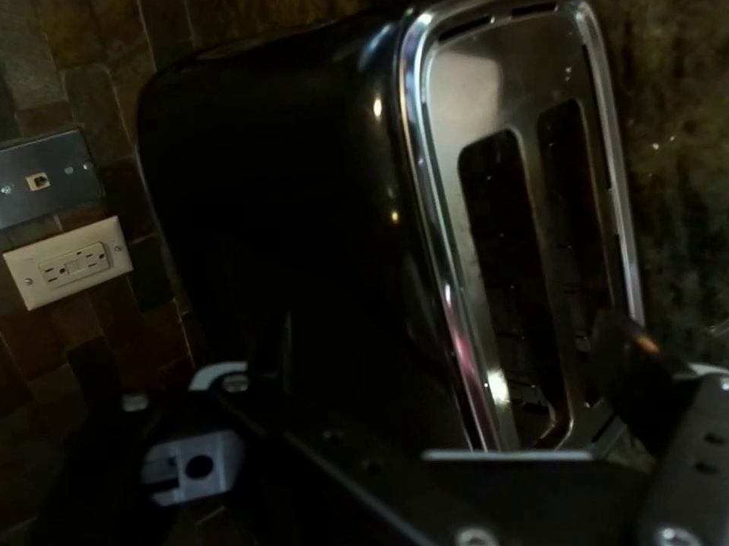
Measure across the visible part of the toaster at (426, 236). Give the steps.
Actual size ≈ 22.2 cm
Edge pixels: (178, 272), (629, 208)
Size in the image = √((629 − 178)² + (272 − 208)²) = 456 px
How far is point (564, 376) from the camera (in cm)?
24.6
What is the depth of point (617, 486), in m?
0.09
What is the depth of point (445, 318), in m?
0.20
